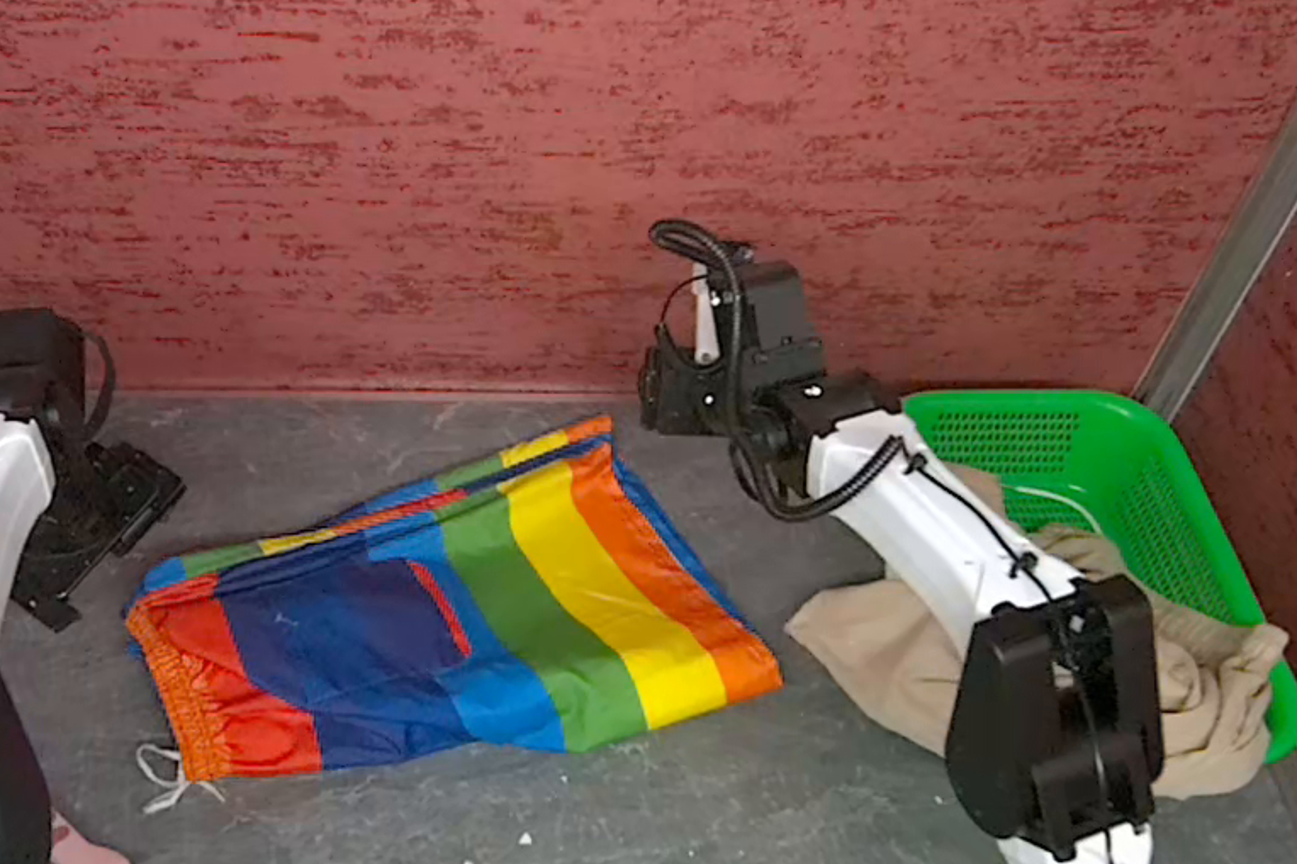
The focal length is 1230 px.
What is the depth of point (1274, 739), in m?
0.879
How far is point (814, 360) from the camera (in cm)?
82.3
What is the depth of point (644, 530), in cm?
112.2
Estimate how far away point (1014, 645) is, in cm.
60.1
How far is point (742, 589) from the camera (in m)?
1.112
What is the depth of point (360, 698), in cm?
94.4
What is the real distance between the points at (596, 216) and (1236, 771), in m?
0.663
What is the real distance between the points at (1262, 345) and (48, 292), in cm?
113.0
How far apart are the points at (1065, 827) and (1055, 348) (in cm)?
75.1
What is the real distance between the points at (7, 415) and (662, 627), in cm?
55.2
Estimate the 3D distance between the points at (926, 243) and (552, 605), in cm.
48.1
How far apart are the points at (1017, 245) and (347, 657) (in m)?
0.716
